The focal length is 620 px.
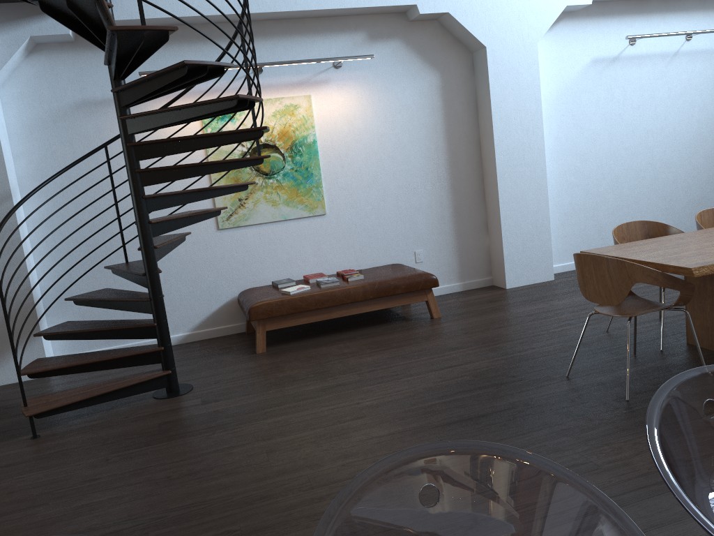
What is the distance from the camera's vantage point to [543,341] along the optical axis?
15.7 ft

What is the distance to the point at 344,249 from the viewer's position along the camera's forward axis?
6476mm

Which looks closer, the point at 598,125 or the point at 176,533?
the point at 176,533

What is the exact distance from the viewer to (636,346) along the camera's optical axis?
423cm

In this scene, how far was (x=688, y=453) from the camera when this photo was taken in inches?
47.5

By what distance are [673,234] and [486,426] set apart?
242 centimetres

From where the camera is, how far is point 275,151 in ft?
20.1

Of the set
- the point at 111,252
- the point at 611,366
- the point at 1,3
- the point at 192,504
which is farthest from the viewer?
the point at 111,252

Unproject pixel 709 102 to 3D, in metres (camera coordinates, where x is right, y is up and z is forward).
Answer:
(4.31, 2.03, 7.57)

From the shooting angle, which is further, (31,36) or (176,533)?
(31,36)

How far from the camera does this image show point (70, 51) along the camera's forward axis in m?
5.53

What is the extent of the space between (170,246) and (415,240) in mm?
2746

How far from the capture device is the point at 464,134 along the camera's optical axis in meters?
6.70

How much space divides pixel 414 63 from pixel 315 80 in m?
1.08

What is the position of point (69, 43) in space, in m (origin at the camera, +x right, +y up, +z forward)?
(-2.57, 2.00, 5.52)

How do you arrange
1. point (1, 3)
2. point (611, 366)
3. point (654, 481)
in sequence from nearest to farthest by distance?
1. point (654, 481)
2. point (611, 366)
3. point (1, 3)

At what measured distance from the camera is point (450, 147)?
6.67 metres

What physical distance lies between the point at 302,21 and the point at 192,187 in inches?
76.6

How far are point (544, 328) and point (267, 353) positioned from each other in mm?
2371

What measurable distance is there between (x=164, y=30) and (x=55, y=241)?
295 cm

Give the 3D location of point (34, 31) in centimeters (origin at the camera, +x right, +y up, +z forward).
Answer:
(-270, 198, 517)

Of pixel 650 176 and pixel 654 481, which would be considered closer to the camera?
pixel 654 481

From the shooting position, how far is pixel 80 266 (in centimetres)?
577
